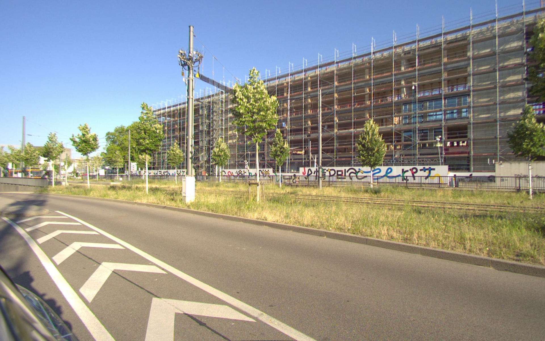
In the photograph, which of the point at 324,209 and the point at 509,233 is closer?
the point at 509,233

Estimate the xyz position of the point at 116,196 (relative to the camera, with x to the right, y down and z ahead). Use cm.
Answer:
(-992, 171, 1850)

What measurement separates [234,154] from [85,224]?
5342 cm

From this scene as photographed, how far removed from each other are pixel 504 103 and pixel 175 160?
4376 centimetres

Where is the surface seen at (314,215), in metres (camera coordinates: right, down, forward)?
(1.37, 1.32, 8.37)

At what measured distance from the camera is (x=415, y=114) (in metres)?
39.5

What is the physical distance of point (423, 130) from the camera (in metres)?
40.6

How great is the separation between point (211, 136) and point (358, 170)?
143ft

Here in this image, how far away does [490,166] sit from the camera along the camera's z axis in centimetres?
3549

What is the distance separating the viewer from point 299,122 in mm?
55253

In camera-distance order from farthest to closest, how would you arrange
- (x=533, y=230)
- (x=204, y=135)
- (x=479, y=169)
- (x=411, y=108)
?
(x=204, y=135), (x=411, y=108), (x=479, y=169), (x=533, y=230)

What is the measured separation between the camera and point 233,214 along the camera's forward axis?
9492 mm

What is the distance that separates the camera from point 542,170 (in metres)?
28.1

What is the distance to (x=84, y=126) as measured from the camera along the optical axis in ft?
81.8

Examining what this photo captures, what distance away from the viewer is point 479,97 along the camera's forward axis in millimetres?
36385

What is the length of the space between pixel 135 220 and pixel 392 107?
43.0 m

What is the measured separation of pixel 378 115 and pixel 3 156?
218 feet

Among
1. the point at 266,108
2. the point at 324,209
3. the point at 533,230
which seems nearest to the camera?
the point at 533,230

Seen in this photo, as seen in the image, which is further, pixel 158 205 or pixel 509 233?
pixel 158 205

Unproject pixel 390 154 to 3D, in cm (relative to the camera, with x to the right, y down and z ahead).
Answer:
(1858, -224, 4295)

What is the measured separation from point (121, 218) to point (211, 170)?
6313 centimetres

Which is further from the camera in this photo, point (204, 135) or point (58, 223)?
point (204, 135)

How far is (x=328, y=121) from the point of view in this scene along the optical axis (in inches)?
2142
